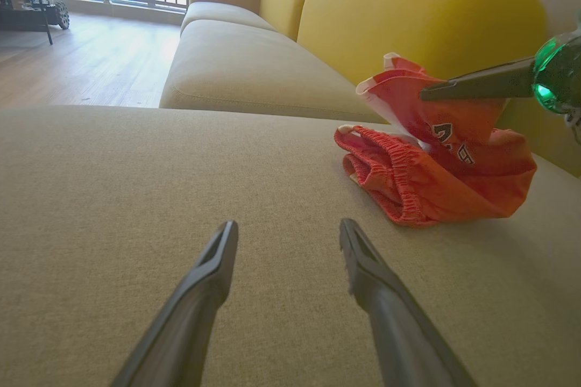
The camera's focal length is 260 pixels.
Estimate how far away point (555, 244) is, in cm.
28.8
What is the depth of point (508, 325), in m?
0.201
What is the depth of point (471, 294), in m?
0.213
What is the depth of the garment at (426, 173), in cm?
23.5
